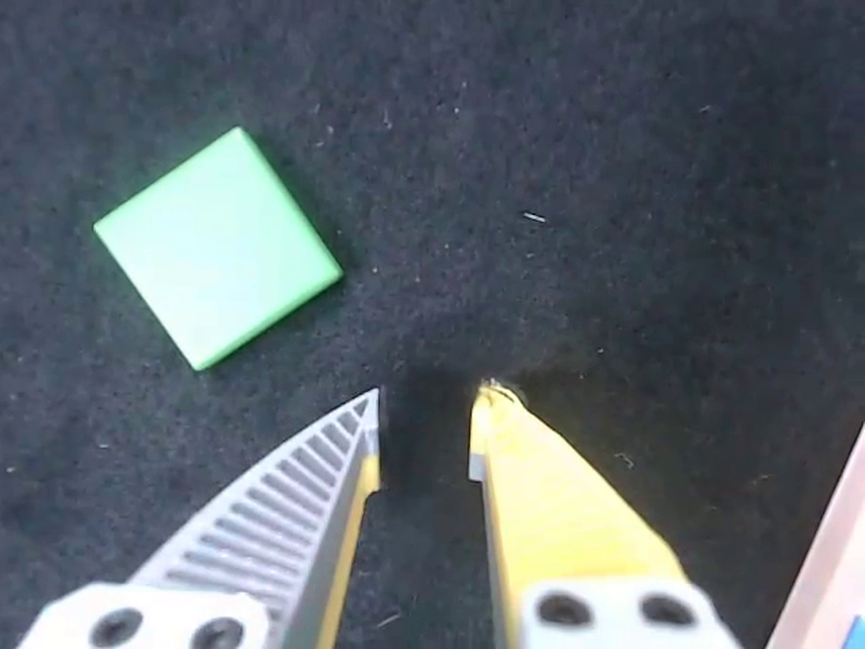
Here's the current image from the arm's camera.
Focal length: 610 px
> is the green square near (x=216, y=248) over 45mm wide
No.
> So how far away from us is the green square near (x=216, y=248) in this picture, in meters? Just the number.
0.118
